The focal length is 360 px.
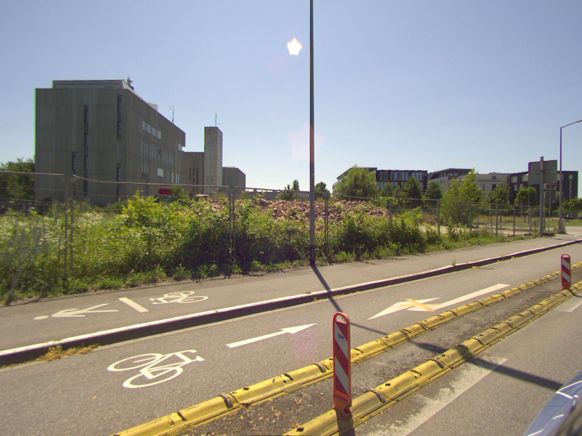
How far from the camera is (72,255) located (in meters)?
6.52

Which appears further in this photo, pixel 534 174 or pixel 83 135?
pixel 83 135

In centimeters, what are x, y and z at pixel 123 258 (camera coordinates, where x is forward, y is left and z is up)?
(713, 337, -77)

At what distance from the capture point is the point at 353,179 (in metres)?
57.0

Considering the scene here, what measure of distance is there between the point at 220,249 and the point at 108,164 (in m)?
68.3

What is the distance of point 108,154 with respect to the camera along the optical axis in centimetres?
6719

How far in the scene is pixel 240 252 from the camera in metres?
8.91

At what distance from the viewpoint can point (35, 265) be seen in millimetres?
6147

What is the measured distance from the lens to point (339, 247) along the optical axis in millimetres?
11463

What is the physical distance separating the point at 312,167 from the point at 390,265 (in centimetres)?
341

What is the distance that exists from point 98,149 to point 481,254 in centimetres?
7065

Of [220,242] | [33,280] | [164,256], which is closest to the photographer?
[33,280]

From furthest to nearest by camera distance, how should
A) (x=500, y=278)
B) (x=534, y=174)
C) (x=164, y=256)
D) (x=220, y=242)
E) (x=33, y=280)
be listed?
1. (x=534, y=174)
2. (x=500, y=278)
3. (x=220, y=242)
4. (x=164, y=256)
5. (x=33, y=280)

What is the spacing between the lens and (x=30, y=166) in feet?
253

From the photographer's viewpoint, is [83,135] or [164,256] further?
[83,135]

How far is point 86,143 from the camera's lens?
67063 mm

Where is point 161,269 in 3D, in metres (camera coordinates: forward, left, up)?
(7.65, 2.78, -1.07)

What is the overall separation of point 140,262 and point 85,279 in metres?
1.13

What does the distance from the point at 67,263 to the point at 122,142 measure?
68087mm

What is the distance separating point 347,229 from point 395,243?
6.24 ft

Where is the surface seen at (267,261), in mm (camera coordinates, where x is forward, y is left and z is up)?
(9150, 594, -1060)

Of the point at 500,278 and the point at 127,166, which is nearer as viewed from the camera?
the point at 500,278

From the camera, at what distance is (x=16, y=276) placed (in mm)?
5887
